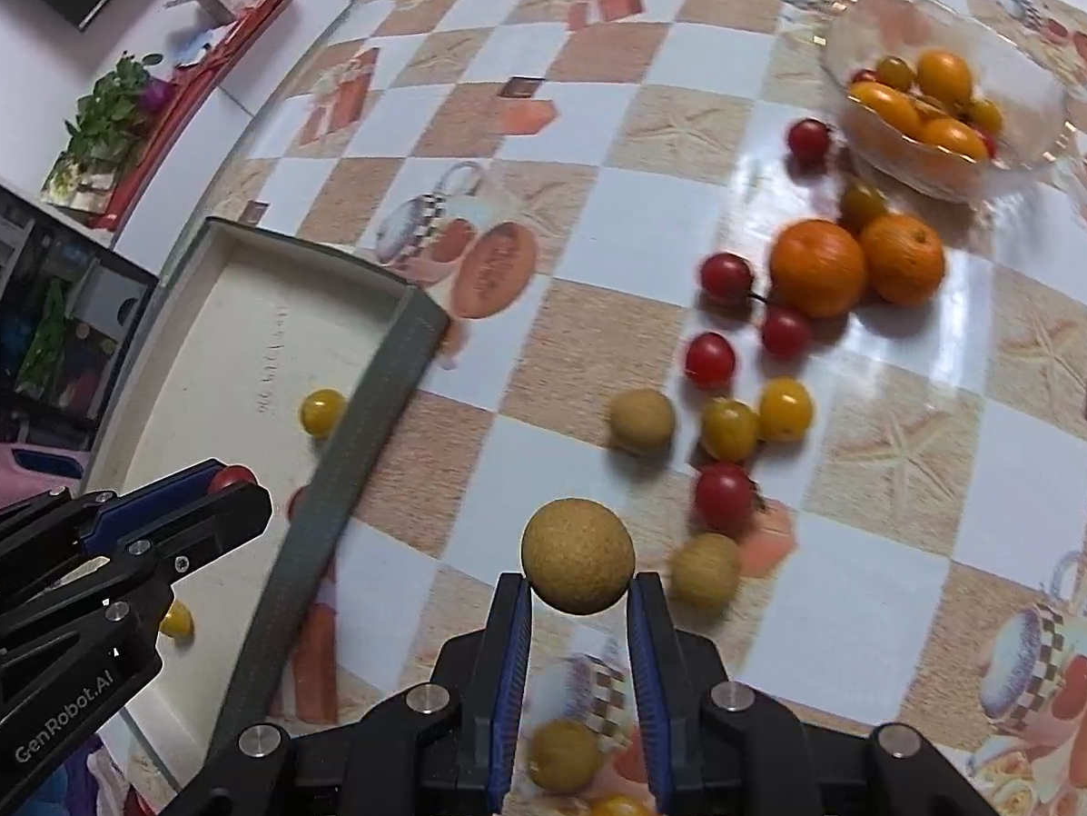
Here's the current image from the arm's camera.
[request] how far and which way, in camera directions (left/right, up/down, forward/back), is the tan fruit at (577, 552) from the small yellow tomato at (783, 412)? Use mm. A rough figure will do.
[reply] Left: 71 mm, down: 35 mm, back: 69 mm
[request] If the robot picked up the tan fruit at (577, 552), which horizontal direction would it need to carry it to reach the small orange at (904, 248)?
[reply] Right
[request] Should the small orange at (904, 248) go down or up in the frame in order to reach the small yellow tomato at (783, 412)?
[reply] Down
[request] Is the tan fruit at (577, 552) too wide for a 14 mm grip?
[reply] Yes
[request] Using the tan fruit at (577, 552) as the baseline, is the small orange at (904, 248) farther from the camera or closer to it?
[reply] Farther
